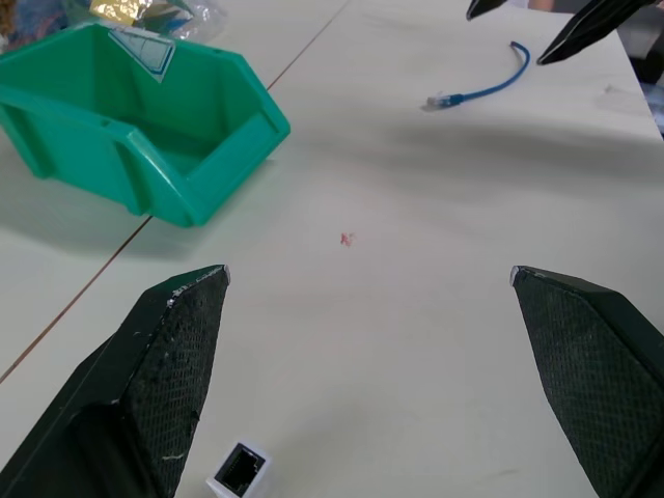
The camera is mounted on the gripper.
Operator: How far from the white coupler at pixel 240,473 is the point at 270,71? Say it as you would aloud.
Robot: three hundred seventy-six millimetres
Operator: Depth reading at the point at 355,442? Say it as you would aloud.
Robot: one hundred eighty-one millimetres
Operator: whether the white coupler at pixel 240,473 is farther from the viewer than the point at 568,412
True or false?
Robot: true
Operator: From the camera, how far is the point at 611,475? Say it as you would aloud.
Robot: sixty-six millimetres
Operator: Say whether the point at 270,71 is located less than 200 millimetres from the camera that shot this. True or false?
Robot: false
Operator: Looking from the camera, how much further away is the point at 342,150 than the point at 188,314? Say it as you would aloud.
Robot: two hundred fifty-nine millimetres
